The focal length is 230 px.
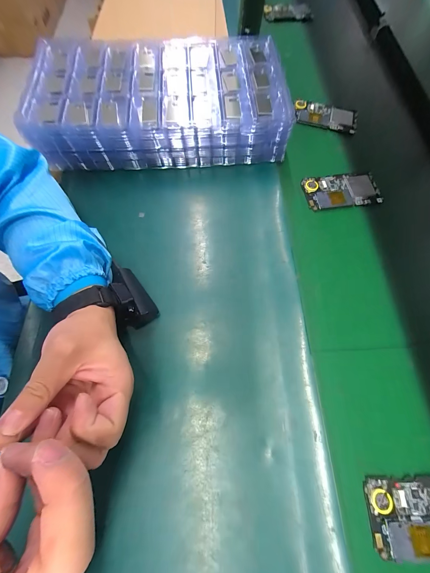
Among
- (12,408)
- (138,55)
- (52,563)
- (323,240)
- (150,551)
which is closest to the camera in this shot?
(52,563)

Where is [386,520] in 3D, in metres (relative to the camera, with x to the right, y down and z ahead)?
(0.175, 0.239, 0.234)

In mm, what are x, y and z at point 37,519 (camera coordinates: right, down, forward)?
(-110, 145, 142)

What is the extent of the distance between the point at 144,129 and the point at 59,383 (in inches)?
13.12

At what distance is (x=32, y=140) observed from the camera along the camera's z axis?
0.334 m

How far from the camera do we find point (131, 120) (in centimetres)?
32.5

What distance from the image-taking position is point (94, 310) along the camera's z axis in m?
0.229

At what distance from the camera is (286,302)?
30.0 centimetres

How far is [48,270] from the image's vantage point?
245 millimetres

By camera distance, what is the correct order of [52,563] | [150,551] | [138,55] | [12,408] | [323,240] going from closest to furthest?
[52,563] → [12,408] → [150,551] → [323,240] → [138,55]

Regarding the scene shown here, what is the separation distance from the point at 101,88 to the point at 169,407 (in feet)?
1.519

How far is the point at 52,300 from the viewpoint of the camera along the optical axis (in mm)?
248

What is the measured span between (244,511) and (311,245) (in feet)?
1.072

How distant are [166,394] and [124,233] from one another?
232mm

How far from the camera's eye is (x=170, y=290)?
1.012ft

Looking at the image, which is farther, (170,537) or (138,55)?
(138,55)

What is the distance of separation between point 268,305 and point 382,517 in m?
0.244

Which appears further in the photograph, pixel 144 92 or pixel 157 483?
pixel 144 92

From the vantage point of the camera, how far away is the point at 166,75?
374mm

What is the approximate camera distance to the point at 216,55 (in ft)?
1.219

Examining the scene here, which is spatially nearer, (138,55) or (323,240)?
(323,240)

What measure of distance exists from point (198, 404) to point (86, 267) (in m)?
0.204

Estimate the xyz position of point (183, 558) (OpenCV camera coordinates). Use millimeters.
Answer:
(-30, 261, 220)
